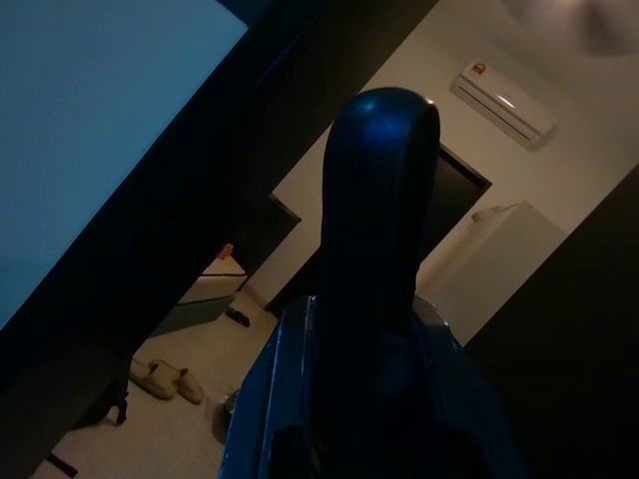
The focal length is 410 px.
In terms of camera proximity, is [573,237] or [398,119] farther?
[573,237]

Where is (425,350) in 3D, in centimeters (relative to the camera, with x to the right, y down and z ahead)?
(1.9, 2.0, 7.1)

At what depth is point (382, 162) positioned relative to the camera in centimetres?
6.4

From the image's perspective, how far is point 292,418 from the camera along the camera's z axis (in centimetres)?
6.2

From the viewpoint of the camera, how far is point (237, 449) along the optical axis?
6.1 centimetres

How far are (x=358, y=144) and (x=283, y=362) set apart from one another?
3.9 centimetres

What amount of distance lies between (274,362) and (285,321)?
0.035 ft

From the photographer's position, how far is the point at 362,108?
66 mm

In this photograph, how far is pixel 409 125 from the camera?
65 mm

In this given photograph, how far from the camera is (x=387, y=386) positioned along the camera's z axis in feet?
0.231

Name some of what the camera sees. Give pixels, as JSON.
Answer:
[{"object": "wall air conditioner", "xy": [501, 102]}]

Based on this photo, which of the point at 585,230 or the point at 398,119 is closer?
the point at 398,119

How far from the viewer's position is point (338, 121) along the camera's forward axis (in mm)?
67

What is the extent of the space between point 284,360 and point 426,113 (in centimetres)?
4.9

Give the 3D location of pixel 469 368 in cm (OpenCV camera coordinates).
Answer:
(2.6, 2.3, 6.9)

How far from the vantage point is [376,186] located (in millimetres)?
64

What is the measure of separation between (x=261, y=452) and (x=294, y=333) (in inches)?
0.87
